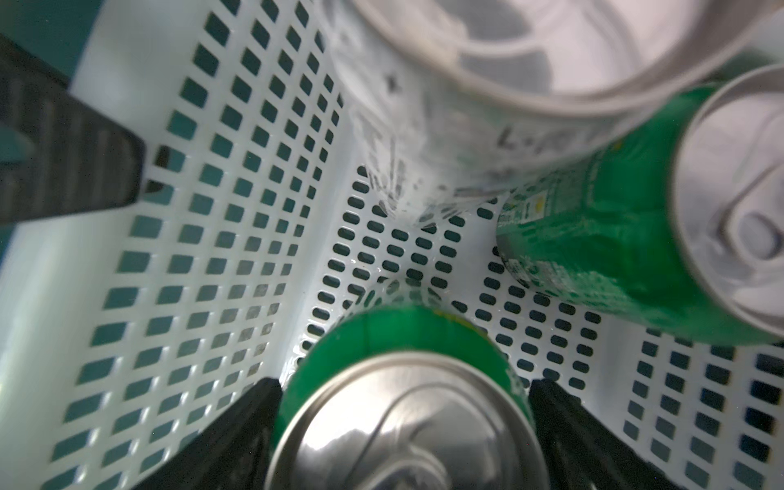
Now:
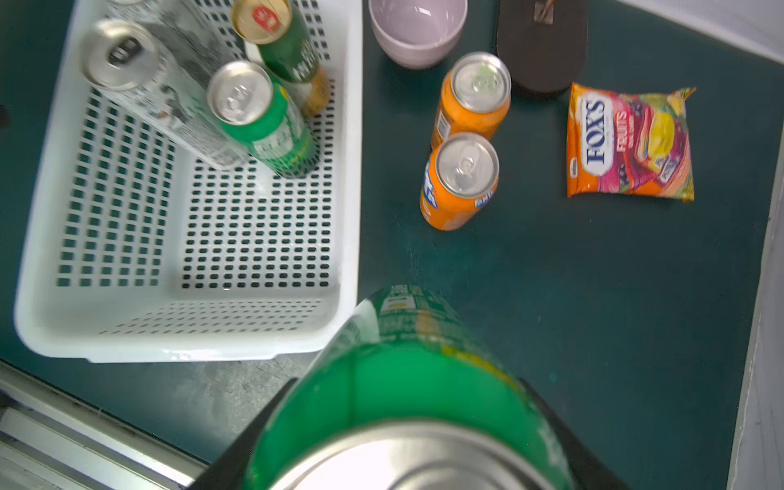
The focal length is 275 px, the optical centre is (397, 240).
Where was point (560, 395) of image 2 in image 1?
out of view
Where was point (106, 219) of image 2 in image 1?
[180, 342]
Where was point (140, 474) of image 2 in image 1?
out of view
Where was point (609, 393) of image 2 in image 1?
out of view
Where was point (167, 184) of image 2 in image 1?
[301, 231]
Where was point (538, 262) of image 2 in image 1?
out of view
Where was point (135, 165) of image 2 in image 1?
[263, 199]
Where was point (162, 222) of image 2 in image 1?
[276, 309]
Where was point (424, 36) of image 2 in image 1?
out of view
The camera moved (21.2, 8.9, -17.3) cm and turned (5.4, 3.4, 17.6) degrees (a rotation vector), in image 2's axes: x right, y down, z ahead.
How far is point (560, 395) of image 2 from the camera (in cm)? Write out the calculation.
Same point in image 1: out of view, so can't triangulate
Estimated depth ≈ 32.3 cm
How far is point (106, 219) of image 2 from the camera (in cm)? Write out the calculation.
Same point in image 1: (180, 342)
Lens distortion: small
Without the rotation = (180, 342) rotated by (-5.4, -3.4, -17.6) degrees = (190, 449)
Parallax in y = 449 - 219 = 230 px
Pixels from centre = 449 - 240 = 209 px
Depth = (focal length * move down - pixels from centre * move ahead) / parallax = (275 * 8.9 - 209 * (-17.3)) / 230 = (2447.5 - (-3615.7)) / 230 = 6063.2 / 230 = 26.4 cm
